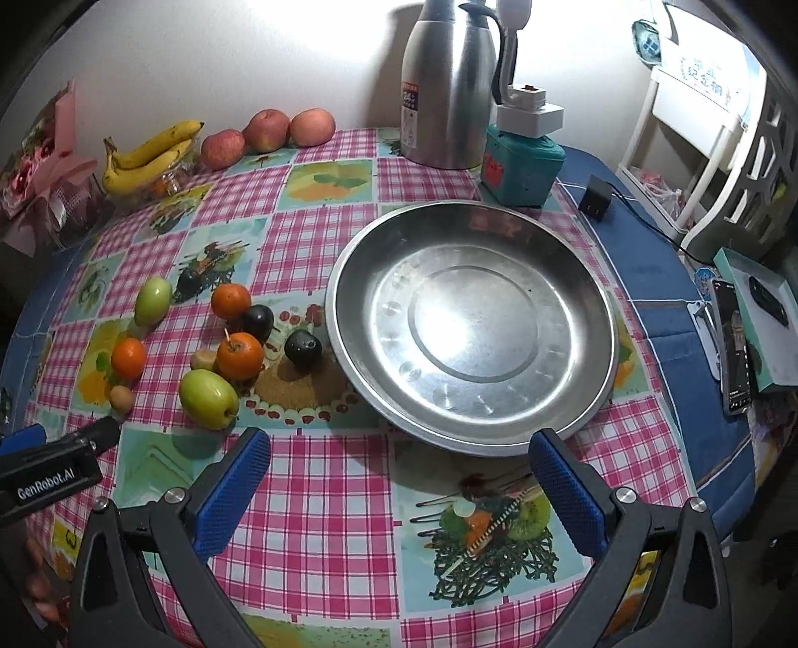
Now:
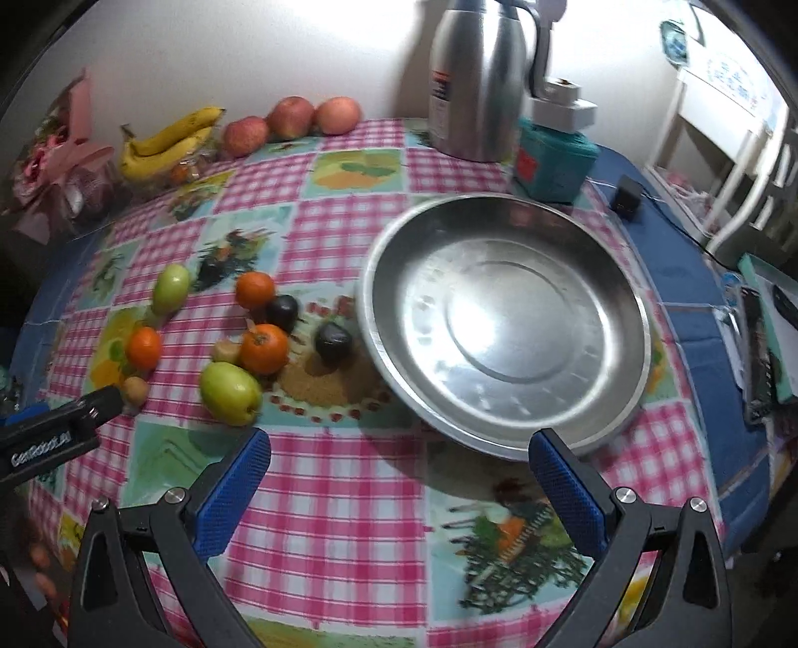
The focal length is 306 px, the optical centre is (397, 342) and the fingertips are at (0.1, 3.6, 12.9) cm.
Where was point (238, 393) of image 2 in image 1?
[217, 399]
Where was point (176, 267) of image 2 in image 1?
[157, 280]
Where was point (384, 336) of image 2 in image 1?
[352, 341]
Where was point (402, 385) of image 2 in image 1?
[369, 387]
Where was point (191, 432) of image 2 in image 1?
[174, 437]
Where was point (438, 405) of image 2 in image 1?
[403, 405]
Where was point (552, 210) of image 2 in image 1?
[517, 214]
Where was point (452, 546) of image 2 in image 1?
[421, 539]
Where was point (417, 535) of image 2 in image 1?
[387, 529]
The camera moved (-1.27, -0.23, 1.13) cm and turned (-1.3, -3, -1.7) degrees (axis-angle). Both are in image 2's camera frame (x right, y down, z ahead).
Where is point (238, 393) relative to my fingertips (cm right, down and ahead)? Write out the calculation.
Match in image 1: (217, 399)
Lens distortion: too large to triangulate
Estimated depth: about 17.2 cm
Right of the camera: about -10.0 cm
Down from the camera: about 3.2 cm
From the fingertips = (right, down, depth) - fingertips = (-10.0, 3.2, 17.2) - (0.1, 3.6, 12.9) = (-10.1, -0.4, 4.3) cm
Between the fingers? no
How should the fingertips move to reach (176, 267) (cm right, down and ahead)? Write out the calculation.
Match in image 1: (157, 280)
Lens distortion: too large to triangulate
Estimated depth: about 22.9 cm
Right of the camera: about -21.1 cm
Down from the camera: about -7.2 cm
From the fingertips = (right, down, depth) - fingertips = (-21.1, -7.2, 22.9) - (0.1, 3.6, 12.9) = (-21.2, -10.8, 10.0) cm
Between the fingers? no
